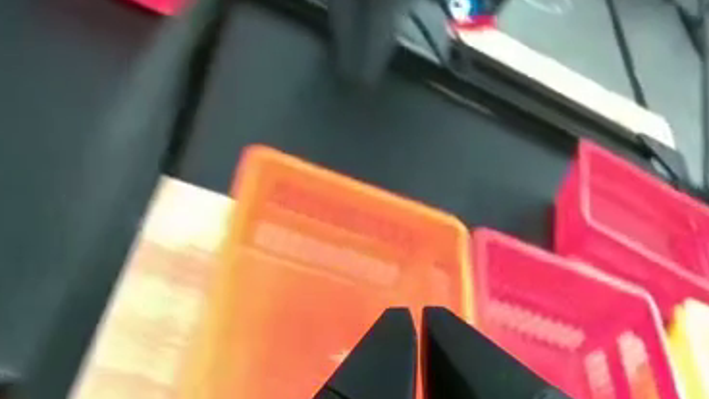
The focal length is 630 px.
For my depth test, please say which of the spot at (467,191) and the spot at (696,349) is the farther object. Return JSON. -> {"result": "spot at (467,191)"}
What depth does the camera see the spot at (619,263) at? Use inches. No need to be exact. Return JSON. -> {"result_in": 18}
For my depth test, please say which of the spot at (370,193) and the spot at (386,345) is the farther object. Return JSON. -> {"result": "spot at (370,193)"}
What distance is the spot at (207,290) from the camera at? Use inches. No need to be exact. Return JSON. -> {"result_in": 12}
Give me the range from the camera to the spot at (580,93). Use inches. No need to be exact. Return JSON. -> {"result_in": 30}
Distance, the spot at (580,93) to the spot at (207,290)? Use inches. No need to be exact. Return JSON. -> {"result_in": 24}
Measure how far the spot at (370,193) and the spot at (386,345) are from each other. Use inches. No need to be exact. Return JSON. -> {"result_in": 9}
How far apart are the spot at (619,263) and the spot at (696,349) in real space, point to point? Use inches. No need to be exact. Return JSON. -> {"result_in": 6}
